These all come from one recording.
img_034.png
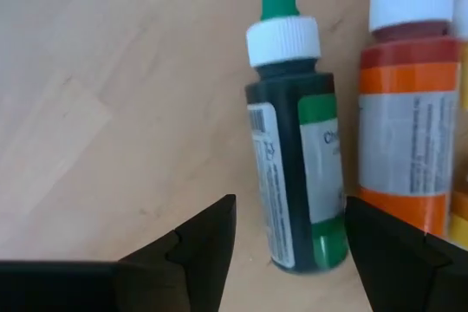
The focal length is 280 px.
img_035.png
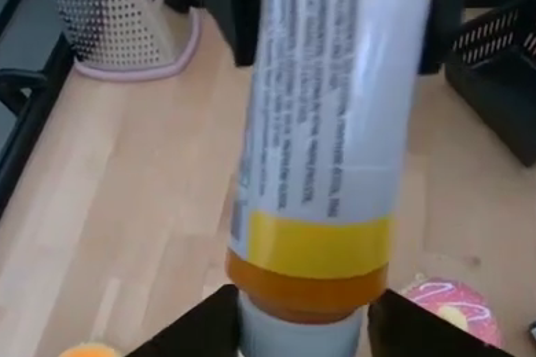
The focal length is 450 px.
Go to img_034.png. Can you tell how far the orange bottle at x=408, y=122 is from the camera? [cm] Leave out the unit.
9.7
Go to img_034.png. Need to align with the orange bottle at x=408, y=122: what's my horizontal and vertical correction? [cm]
4.0 right, 3.4 up
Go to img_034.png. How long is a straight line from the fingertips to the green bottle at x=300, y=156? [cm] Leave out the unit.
2.3
